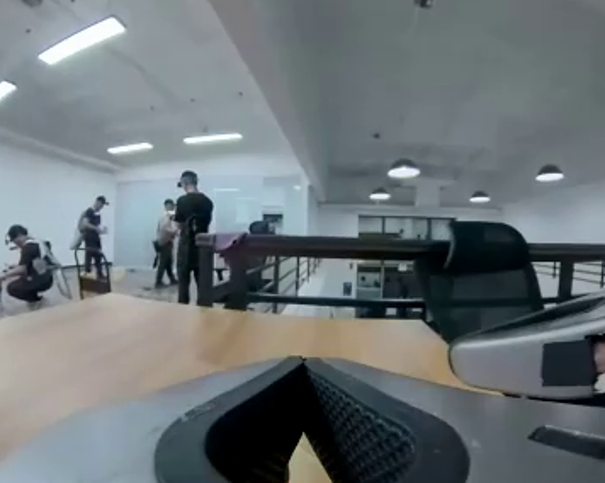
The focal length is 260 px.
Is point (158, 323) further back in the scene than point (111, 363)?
Yes

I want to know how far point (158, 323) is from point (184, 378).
34.7 centimeters

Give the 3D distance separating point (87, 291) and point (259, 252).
231.0 centimeters

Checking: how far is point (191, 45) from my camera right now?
279.2 centimeters

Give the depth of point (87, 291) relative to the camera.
210.7 centimeters

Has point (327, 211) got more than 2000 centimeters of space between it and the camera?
No

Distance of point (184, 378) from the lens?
45.9 centimeters

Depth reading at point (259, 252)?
103.1 centimeters

